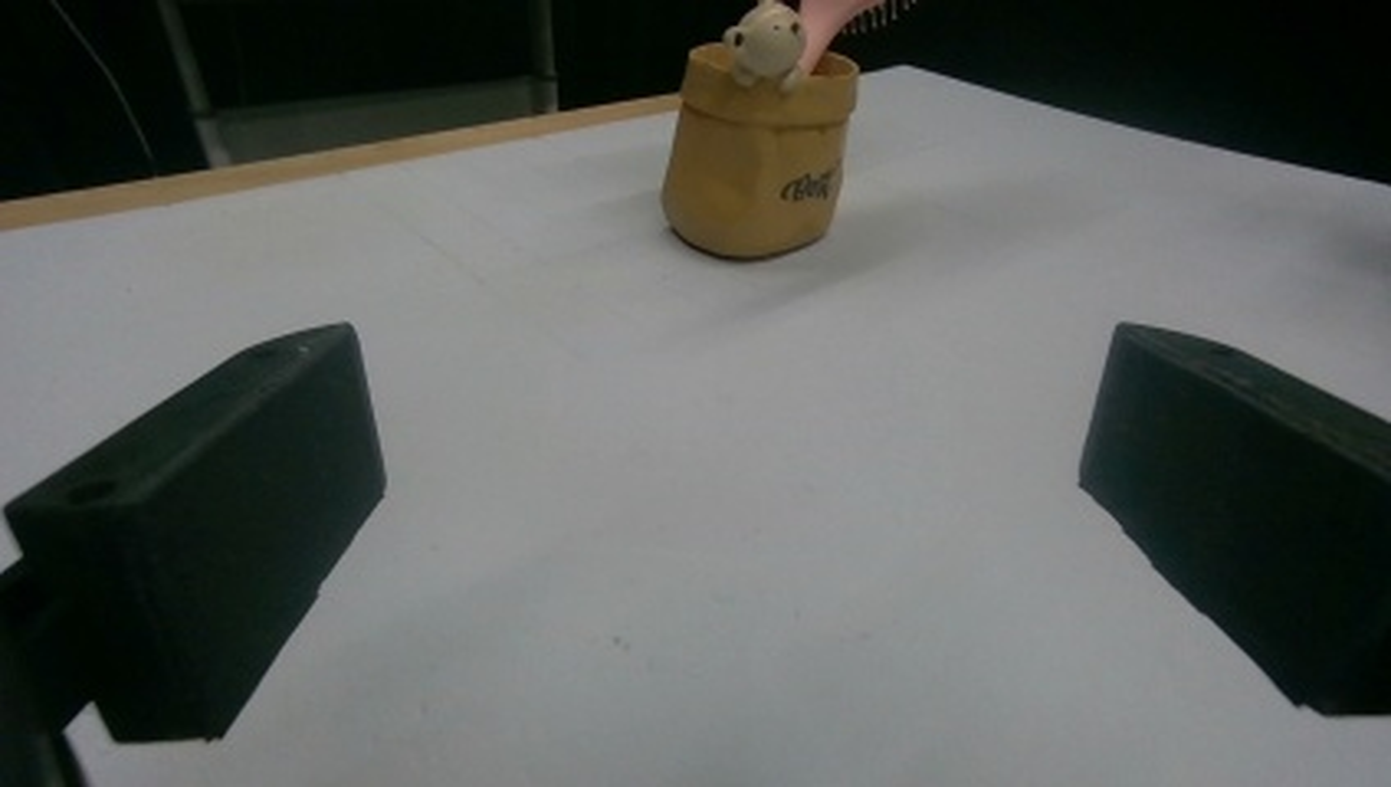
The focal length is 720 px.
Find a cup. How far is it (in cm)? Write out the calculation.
Location: (756, 155)
Endpoints: (740, 257), (770, 83)
Apparent size = √((770 − 740)² + (257 − 83)²) = 177 px
Real size ≈ 7.2 cm
Distance from the camera = focal length × real size / apparent size = 720 × 7.2 / 177 = 29.3 cm
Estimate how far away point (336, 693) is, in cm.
14.7
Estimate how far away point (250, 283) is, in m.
0.279
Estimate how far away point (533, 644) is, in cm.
16.0
